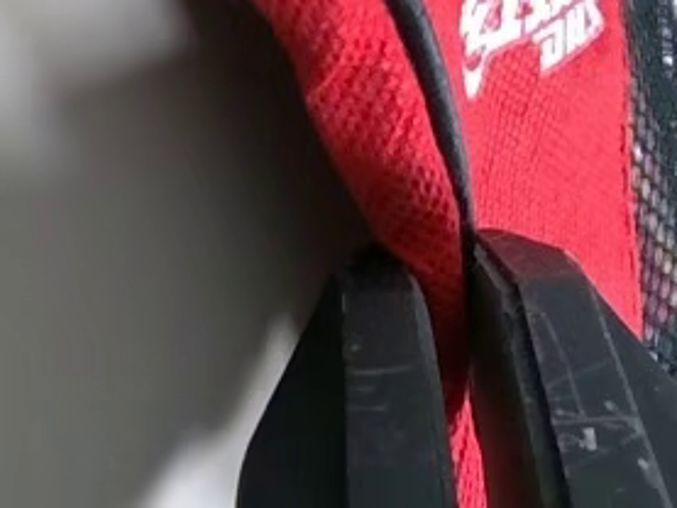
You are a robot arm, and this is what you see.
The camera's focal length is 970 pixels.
(1) Which has more distance from the camera: the point at (387, 294) or the point at (668, 13)? Use a full sentence.
Solution: From the camera's viewpoint, the farther of the point at (668, 13) and the point at (387, 294) is the point at (668, 13).
(2) How far does the point at (392, 20) lie from the point of view of this shot? Use a full sentence.
Solution: The depth of the point at (392, 20) is 7.7 cm.
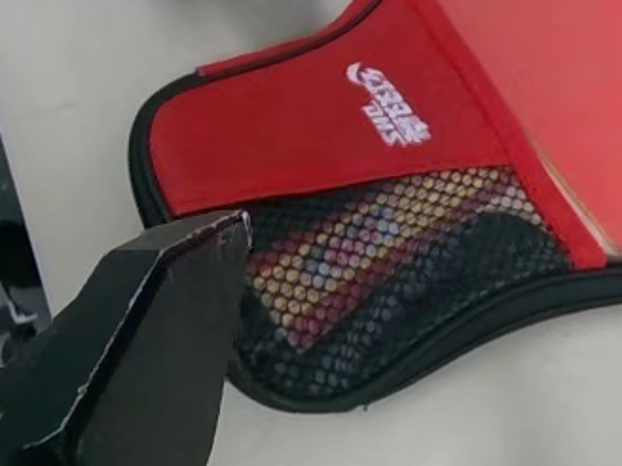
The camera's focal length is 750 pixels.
(3) Which has more distance from the camera: the point at (368, 370) or the point at (230, 326)? Use a full sentence.
Solution: From the camera's viewpoint, the farther of the point at (230, 326) and the point at (368, 370) is the point at (368, 370).
(4) How far does the point at (385, 239) lie from the point of view of this shot? Use a full sentence.
Solution: The depth of the point at (385, 239) is 24.5 cm.
